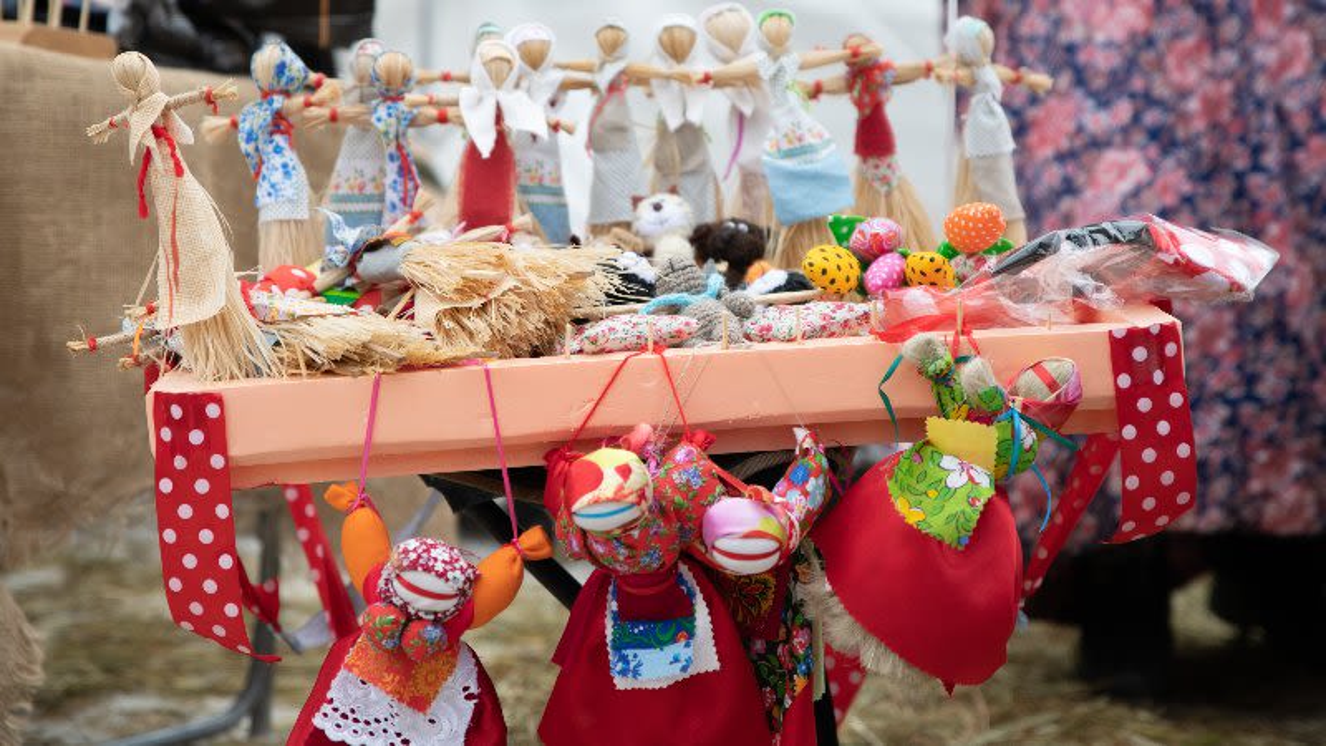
<question>Tell me the width of the handmade fabric doll at (935, 532) in the real world. (Unit: metres)</question>
<answer>0.14</answer>
<question>Okay, and how long is the straw doll at (184, 231)? (Unit: metres)</question>
<answer>0.25</answer>
<question>What is the true length of the pink wooden shelf, not its size in pixels? (Unit: metres)</question>
<answer>0.76</answer>
